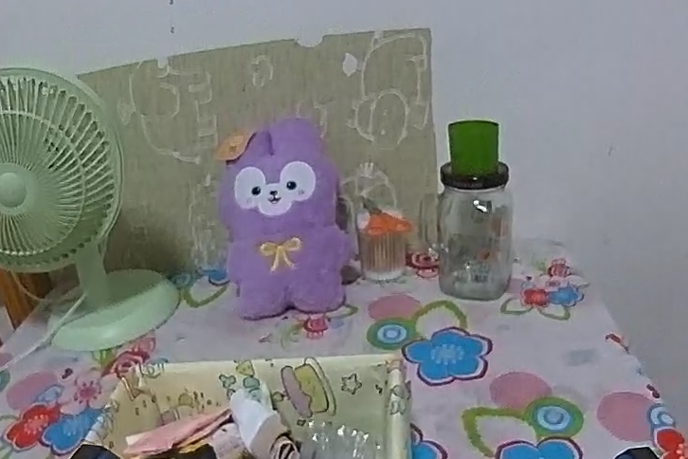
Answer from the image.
Q: relative to the purple plush rabbit, is the green desk fan left or right in the picture?
A. right B. left
A: B. left
Q: In the image, is the green desk fan down or up with respect to the purple plush rabbit?
A. down B. up
A: B. up
Q: Is the purple plush rabbit under 180 millimetres across?
A. Yes B. No
A: A. Yes
